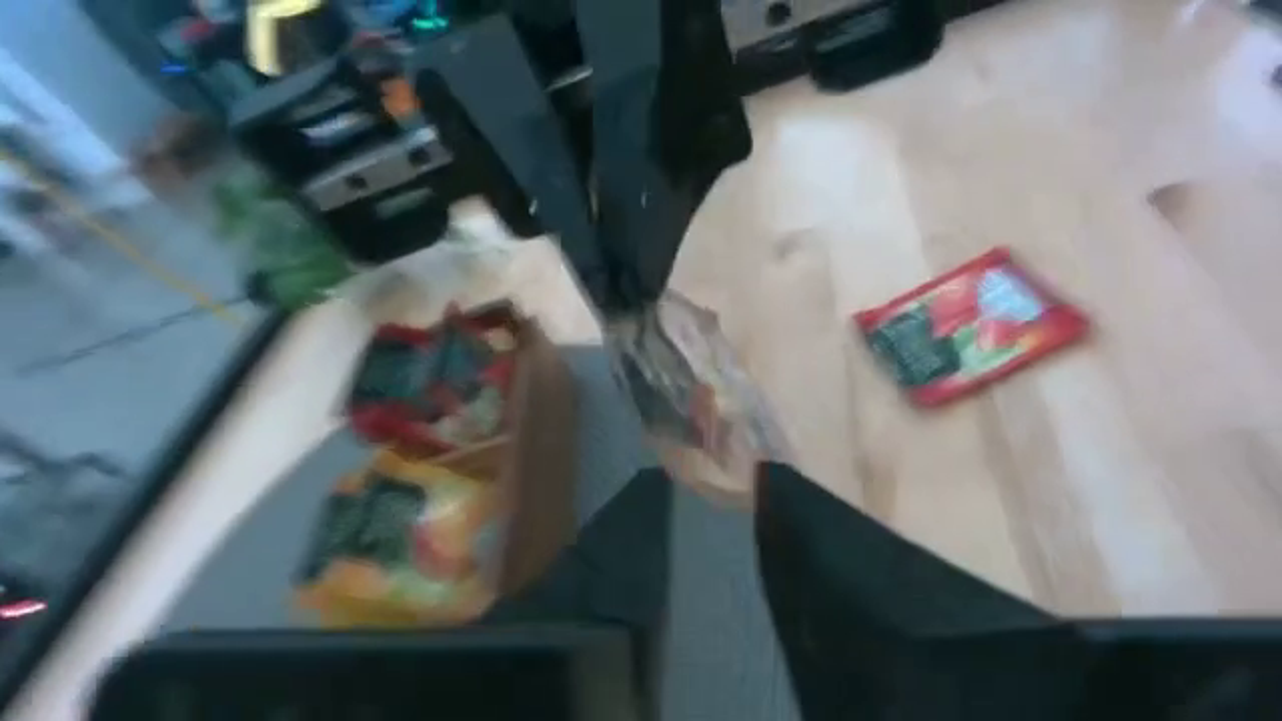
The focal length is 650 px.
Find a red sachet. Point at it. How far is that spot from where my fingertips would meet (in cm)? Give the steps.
Where the fingertips would meet: at (706, 480), depth ≈ 11.0 cm
Red sachet: at (982, 321), depth ≈ 27.4 cm
Ahead = object depth - fingertip depth = 27.4 - 11.0 = 16.4 cm
Right of the fingertips ≈ 13.3 cm
Down from the fingertips ≈ -3.9 cm
Straight-line distance = sqrt(ahead^2 + right^2 + down^2) = sqrt(16.4^2 + 13.3^2 + (-3.9)^2) = 21.5 cm
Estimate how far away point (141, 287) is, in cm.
376.8
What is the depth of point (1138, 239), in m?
0.28
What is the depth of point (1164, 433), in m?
0.22
